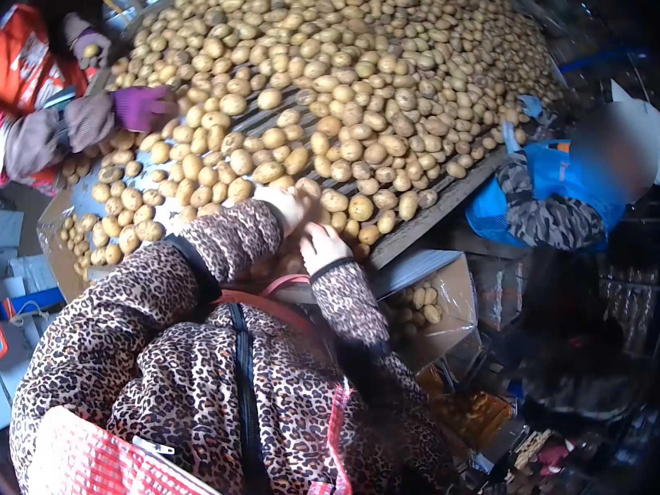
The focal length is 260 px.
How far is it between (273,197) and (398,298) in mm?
460

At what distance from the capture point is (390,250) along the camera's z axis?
1.698ft

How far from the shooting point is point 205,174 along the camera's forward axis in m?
0.430

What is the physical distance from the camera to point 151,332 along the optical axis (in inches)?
7.76

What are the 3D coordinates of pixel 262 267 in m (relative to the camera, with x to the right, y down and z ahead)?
(-0.127, 0.037, 0.468)

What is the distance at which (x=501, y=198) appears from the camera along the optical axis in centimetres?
62.7

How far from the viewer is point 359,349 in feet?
1.157

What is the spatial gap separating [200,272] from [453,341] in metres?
0.656

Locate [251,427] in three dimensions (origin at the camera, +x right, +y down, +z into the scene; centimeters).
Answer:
(-5.4, 12.7, 14.1)

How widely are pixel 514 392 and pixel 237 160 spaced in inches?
53.63

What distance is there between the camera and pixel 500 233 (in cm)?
71.1

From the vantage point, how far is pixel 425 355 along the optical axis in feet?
1.980

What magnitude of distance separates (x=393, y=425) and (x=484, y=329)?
102.4 cm

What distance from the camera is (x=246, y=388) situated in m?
0.173

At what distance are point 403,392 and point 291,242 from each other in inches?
12.74

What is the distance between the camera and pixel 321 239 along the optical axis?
40.8 centimetres

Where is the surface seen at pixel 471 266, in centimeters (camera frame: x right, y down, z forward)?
(60.0, 7.6, 95.7)

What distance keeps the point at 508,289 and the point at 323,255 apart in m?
0.999
